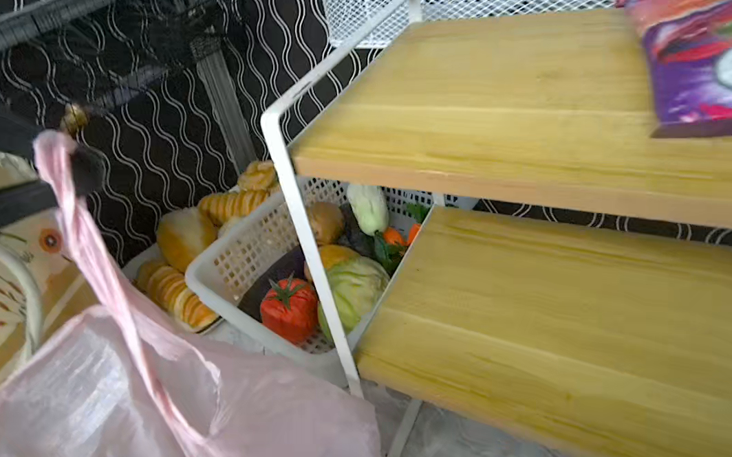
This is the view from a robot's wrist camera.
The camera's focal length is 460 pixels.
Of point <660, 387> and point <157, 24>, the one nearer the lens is point <660, 387>.
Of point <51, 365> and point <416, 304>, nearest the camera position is point <51, 365>.
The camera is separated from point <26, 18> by 536 mm.
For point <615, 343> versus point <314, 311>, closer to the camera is point <615, 343>.
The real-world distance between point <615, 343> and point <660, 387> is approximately 36 mm.
